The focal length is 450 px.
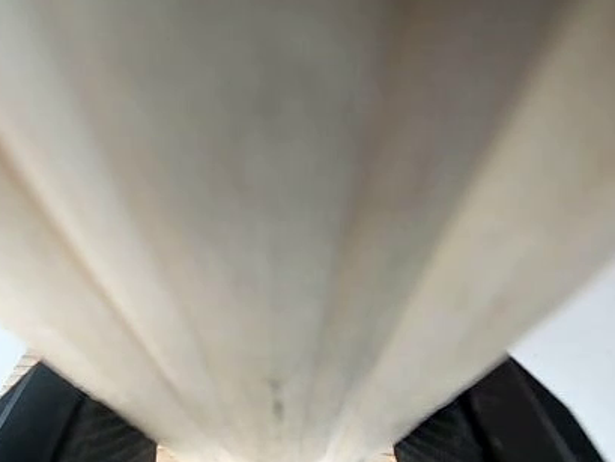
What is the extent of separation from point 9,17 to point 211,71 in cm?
3.0

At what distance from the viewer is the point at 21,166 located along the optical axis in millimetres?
59

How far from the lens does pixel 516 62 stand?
0.064 meters

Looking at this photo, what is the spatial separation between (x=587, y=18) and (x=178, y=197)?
0.062m

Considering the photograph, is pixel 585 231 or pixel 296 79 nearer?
pixel 296 79

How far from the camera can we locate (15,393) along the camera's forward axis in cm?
5.4

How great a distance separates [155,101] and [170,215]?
0.014 meters

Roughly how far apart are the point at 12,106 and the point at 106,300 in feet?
0.102

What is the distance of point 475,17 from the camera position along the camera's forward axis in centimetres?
6.2

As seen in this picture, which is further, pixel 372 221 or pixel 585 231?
pixel 585 231

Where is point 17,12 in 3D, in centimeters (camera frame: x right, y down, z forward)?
(-3.9, -2.9, 5.9)

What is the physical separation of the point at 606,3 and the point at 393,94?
0.121ft

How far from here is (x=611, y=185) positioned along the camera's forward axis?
0.079 meters

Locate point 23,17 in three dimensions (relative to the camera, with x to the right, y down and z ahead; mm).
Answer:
(-38, -29, 59)

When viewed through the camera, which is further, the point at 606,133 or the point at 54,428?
the point at 606,133

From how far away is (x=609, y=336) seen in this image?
9.59 inches

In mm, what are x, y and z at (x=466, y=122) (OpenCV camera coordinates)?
(20, -13, 60)

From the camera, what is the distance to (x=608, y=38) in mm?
71

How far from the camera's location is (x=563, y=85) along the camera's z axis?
6.8 cm

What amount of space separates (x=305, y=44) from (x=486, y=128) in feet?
0.083

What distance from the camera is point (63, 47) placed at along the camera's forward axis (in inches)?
2.28
